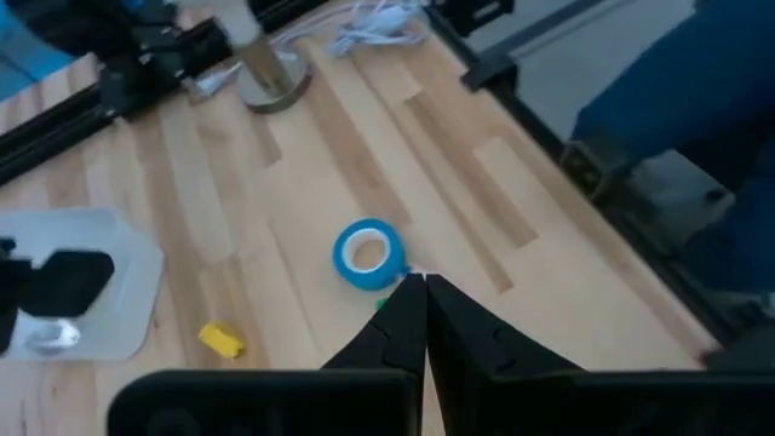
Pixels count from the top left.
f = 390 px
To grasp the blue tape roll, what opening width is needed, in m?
Something like 0.061 m.

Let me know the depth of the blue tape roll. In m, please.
About 0.359 m.

